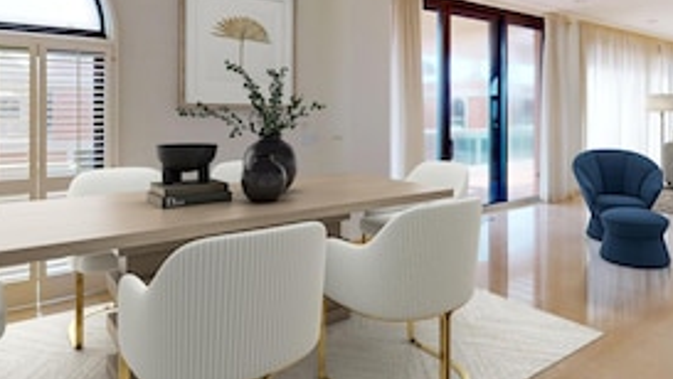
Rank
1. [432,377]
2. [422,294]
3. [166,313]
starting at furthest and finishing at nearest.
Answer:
1. [432,377]
2. [422,294]
3. [166,313]

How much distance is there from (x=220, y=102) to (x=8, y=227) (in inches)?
88.7

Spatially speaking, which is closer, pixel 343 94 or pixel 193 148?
pixel 193 148

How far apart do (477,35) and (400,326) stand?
4.12 metres

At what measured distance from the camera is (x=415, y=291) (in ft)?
6.49

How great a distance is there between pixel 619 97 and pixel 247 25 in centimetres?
618

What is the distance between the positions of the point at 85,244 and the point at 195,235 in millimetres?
352

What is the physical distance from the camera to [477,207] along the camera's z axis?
205cm

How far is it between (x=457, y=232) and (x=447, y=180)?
1094 mm

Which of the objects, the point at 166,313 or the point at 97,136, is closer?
the point at 166,313

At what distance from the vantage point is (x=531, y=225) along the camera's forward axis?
5325 mm

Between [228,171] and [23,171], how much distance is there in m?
1.29

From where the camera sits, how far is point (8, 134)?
11.0 ft

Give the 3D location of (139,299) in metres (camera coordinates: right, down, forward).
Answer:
(-0.54, 0.29, 1.58)

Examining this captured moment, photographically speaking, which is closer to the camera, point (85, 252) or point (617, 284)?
point (85, 252)

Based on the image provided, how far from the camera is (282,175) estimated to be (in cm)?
240

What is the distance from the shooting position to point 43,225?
1.96 m

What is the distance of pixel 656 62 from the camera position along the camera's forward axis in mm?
8194

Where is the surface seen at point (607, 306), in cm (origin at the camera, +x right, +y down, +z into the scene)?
(167, 68, 313)

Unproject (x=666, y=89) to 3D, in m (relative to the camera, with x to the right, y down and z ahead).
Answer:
(5.90, -1.80, 8.45)

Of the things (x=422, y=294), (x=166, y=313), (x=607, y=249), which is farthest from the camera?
(x=607, y=249)

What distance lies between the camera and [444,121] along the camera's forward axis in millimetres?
5601

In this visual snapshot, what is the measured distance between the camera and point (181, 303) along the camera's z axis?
1.49 m
